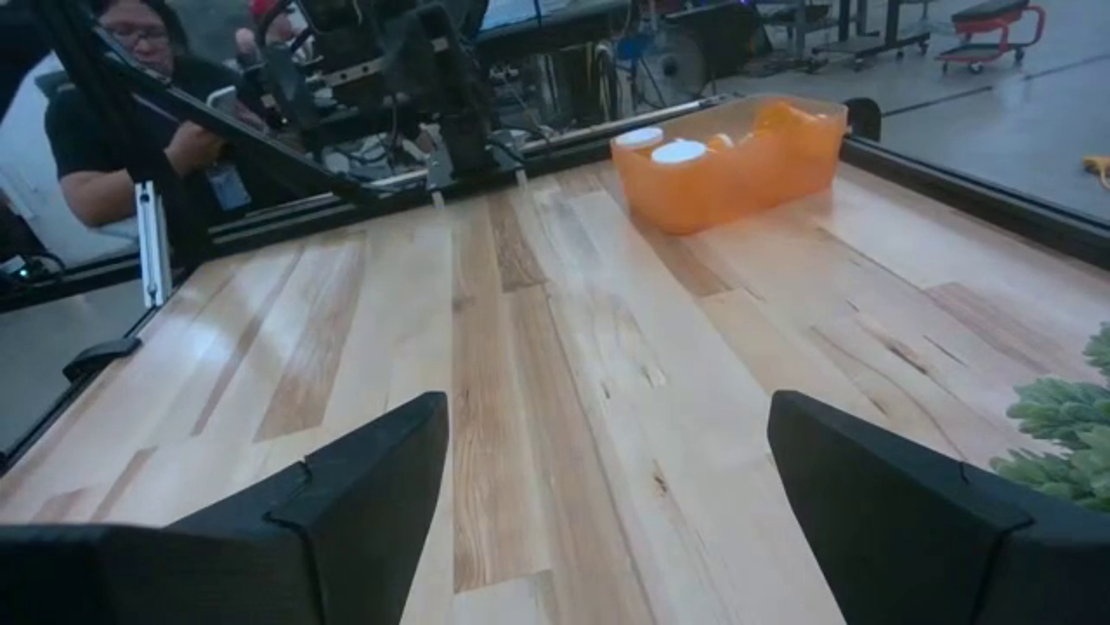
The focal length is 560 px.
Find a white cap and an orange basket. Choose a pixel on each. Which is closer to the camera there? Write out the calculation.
White cap: at (642, 138), depth: about 53.0 cm
Orange basket: at (750, 153), depth: about 47.3 cm
Depths: 47.3 < 53.0
Answer: orange basket
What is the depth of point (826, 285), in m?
0.38
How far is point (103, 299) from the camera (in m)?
0.66
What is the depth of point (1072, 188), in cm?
223.3
